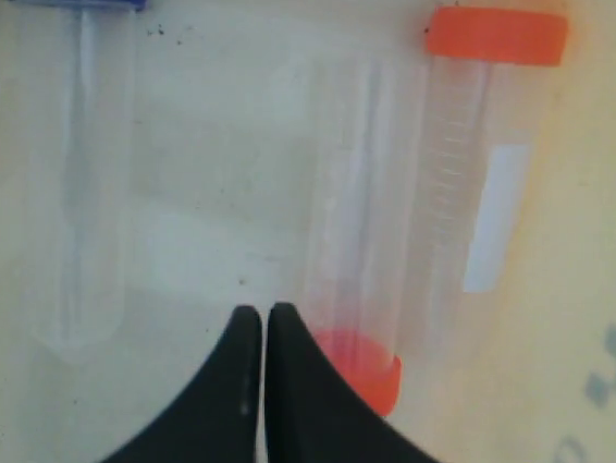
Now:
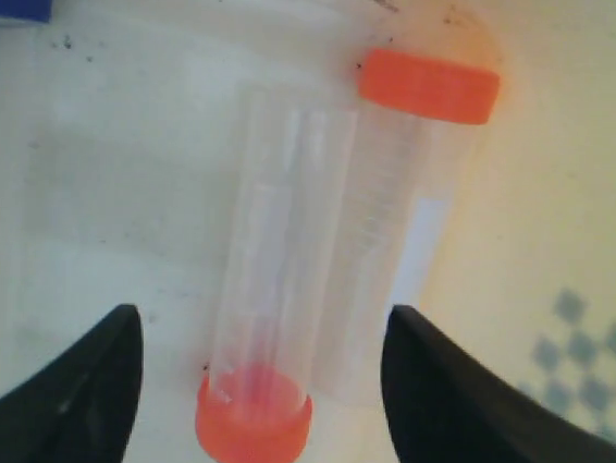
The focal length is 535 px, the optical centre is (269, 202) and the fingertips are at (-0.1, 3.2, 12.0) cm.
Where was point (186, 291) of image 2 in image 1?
[272, 254]
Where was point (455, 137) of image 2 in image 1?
[528, 80]
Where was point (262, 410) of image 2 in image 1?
[352, 370]
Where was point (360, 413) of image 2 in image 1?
[450, 373]
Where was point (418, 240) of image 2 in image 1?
[497, 186]
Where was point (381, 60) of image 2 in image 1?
[446, 16]
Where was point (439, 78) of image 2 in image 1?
[506, 25]
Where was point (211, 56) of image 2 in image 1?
[285, 33]
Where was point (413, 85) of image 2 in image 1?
[480, 34]
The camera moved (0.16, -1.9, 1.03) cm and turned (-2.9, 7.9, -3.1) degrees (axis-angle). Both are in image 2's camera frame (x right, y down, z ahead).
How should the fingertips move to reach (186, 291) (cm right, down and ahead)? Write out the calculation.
Same point in image 1: (272, 254)
Lens distortion: small
Corrected for the turn = (272, 254) rotated by (2.9, -7.9, 3.1) degrees = (196, 225)
Shift in y = 225 - 291 = -66 px
Pixels from centre = 225 - 202 = 23 px
Depth = (focal length · move down - pixels from centre · move ahead) / shift = (535 · (-1.9) - 23 · 1.03) / (-66) = (-1016.5 - 23.69) / (-66) = -1040.19 / (-66) = 15.8 cm
Right of the camera = (x - centre x) · depth / focal length = (186 - 269) · 15.8 / 535 = -2.5 cm
Down from the camera = (y - centre y) · depth / focal length = (291 - 202) · 15.8 / 535 = 2.6 cm
From the fingertips = (right, down, depth) - fingertips = (-2.5, 2.6, 15.8) - (-0.1, 3.2, 12.0) = (-2.4, -0.6, 3.8) cm
Between the fingers? no
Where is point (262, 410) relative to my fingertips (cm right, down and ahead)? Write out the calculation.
Same point in image 1: (352, 370)
Lens distortion: small
Corrected for the turn = (352, 370) rotated by (2.9, -7.9, 3.1) degrees = (269, 341)
Shift in y = 341 - 410 = -69 px
Pixels from centre = 341 - 202 = 139 px
Depth = (focal length · move down - pixels from centre · move ahead) / shift = (535 · (-1.9) - 139 · 1.03) / (-69) = (-1016.5 - 143.17) / (-69) = -1159.67 / (-69) = 16.8 cm
Right of the camera = (x - centre x) · depth / focal length = (262 - 269) · 16.8 / 535 = -0.2 cm
Down from the camera = (y - centre y) · depth / focal length = (410 - 202) · 16.8 / 535 = 6.5 cm
From the fingertips = (right, down, depth) - fingertips = (-0.2, 6.5, 16.8) - (-0.1, 3.2, 12.0) = (-0.1, 3.3, 4.8) cm
Between the fingers? no
